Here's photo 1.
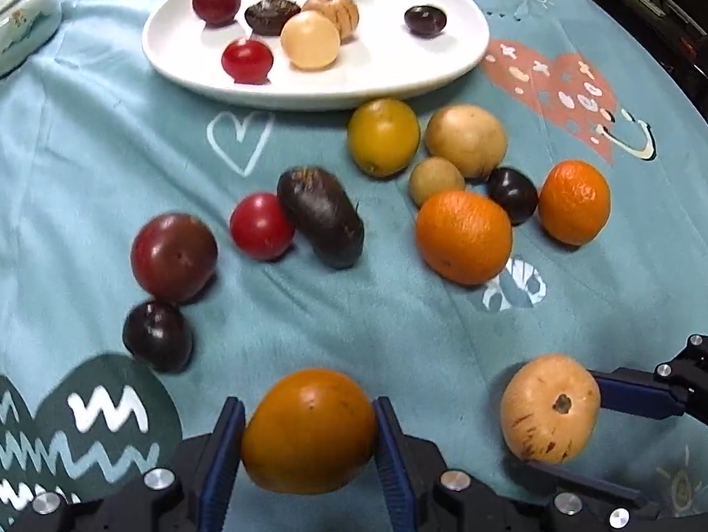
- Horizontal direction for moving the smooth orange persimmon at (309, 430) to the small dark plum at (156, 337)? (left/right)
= left
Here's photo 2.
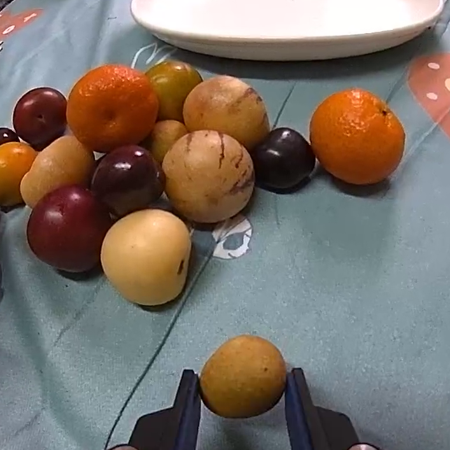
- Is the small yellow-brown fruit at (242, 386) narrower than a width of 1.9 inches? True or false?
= True.
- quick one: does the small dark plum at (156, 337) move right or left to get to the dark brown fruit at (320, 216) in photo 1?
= right
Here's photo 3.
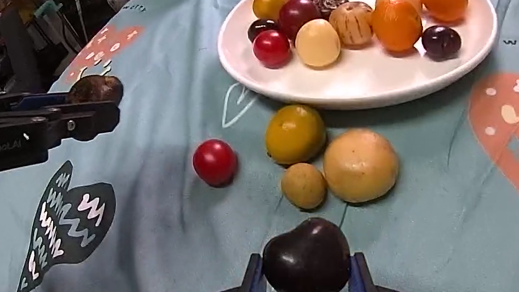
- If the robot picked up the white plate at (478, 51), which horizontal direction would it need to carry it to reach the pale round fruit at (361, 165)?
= left
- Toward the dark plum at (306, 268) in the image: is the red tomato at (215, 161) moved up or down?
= down
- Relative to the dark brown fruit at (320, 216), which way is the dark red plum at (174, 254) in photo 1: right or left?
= left
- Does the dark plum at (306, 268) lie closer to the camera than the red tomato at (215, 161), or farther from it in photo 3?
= closer
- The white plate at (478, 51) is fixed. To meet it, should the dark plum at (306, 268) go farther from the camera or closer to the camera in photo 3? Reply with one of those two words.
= farther
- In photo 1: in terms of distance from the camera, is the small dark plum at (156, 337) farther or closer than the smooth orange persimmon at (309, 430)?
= farther
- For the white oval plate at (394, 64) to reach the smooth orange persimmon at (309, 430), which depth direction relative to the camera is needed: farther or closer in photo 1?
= closer
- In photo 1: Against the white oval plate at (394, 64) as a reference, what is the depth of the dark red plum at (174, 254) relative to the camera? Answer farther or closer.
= closer
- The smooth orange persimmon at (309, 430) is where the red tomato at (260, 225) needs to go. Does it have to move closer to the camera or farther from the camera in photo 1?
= closer
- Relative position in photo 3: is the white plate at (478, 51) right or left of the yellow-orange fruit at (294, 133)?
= right
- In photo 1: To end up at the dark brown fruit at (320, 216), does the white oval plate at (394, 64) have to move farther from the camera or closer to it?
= closer
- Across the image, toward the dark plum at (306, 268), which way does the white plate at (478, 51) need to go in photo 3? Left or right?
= left
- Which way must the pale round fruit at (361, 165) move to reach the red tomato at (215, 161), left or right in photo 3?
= left
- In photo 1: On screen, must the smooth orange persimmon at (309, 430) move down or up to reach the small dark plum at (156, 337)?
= up
